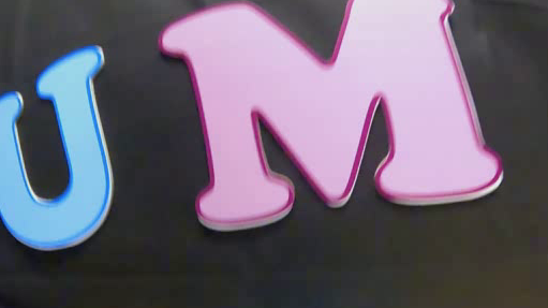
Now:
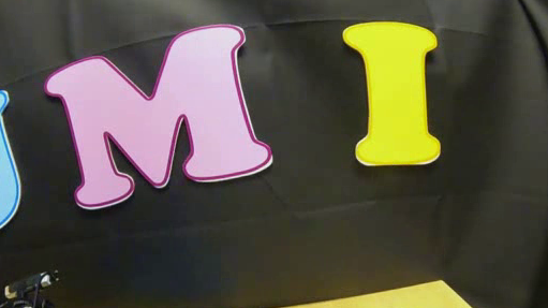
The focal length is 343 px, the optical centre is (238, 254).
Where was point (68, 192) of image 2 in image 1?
[186, 199]
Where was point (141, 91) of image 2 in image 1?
[312, 54]
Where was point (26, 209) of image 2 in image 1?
[118, 219]
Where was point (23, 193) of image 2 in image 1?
[115, 195]
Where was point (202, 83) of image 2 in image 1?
[404, 53]
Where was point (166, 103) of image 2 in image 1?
[353, 75]
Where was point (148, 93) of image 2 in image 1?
[324, 58]
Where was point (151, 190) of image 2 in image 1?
[321, 208]
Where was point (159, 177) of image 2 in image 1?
[337, 188]
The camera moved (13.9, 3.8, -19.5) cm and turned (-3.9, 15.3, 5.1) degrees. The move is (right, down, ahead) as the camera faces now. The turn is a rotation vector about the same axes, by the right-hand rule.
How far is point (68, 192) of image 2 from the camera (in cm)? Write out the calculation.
In image 1: (186, 199)
Lens distortion: too large to triangulate
Depth by eye ≈ 57.5 cm
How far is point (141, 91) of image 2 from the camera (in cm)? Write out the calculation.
In image 1: (312, 54)
Lens distortion: too large to triangulate
Depth by eye ≈ 49.1 cm
